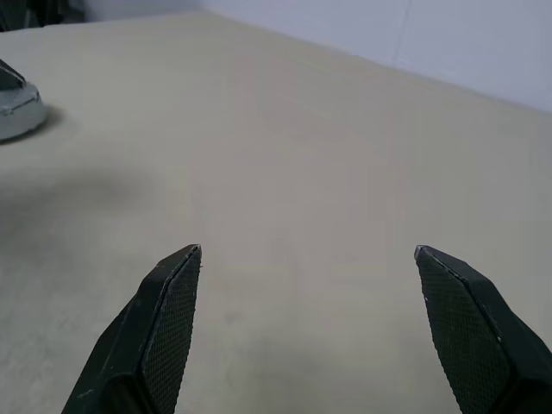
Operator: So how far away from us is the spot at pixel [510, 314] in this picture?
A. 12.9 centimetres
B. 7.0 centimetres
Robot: B
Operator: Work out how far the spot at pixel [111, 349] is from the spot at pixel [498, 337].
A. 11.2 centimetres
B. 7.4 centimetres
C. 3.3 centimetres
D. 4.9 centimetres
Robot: B
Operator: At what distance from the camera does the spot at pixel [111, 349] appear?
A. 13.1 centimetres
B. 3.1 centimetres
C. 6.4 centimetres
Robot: C
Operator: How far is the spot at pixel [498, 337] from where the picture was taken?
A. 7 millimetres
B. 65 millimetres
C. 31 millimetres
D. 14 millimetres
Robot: B
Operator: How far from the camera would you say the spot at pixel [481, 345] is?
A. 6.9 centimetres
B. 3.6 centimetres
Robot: A
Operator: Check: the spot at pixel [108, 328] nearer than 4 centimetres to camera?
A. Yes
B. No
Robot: B
